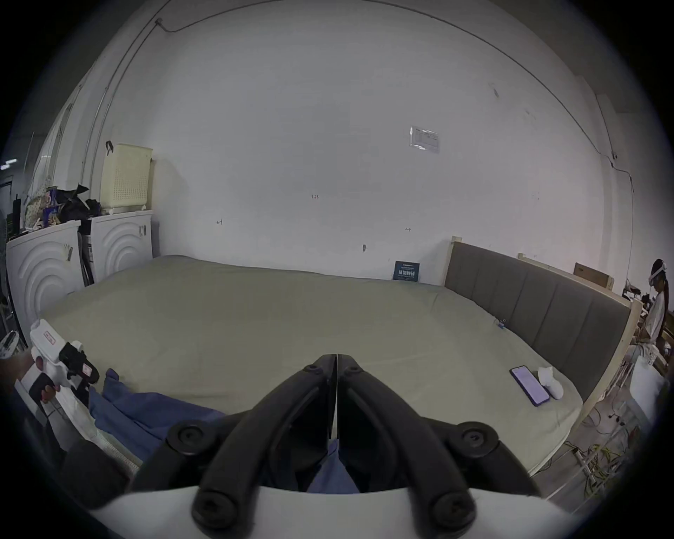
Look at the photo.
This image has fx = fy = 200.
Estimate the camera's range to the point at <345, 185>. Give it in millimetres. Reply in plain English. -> The point at <345, 185> appears at a camera distance of 1142 millimetres.
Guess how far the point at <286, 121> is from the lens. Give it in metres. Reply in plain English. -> The estimated depth of the point at <286, 121> from the camera is 1.012 metres.
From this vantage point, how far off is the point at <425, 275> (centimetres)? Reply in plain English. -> The camera sees the point at <425, 275> at a depth of 129.7 centimetres.
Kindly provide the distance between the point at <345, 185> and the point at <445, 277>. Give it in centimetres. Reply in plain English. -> Going straight from the point at <345, 185> to the point at <445, 277> covers 88.9 centimetres.
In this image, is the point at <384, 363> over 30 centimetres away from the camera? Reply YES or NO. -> YES.
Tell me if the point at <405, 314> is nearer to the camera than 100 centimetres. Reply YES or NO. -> YES.
